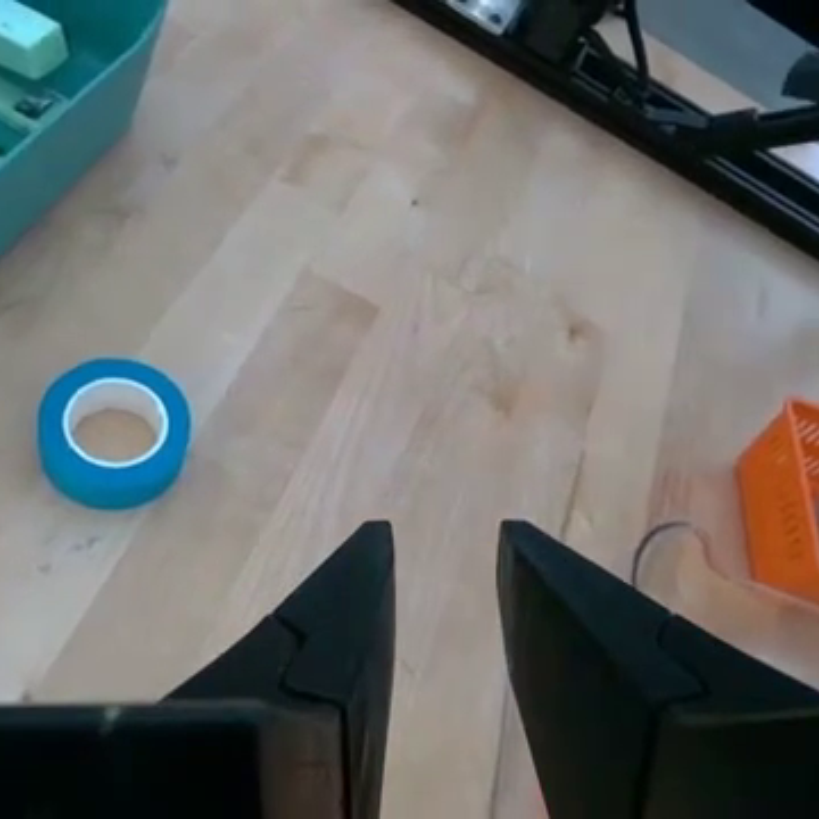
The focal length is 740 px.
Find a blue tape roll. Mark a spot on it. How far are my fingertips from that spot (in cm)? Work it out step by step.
Where the fingertips would meet: at (442, 546), depth ≈ 11.0 cm
Blue tape roll: at (112, 383), depth ≈ 32.0 cm
Forward = object depth − fingertip depth = 32.0 − 11.0 = 21.0 cm
Right of the fingertips ≈ -12.4 cm
Down from the fingertips ≈ -3.4 cm
Distance = √(forward² + right² + down²) = √(21.0² + (-12.4)² + (-3.4)²) = 24.6 cm
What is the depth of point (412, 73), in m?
0.538
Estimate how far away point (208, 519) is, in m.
0.330
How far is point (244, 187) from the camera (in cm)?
43.0
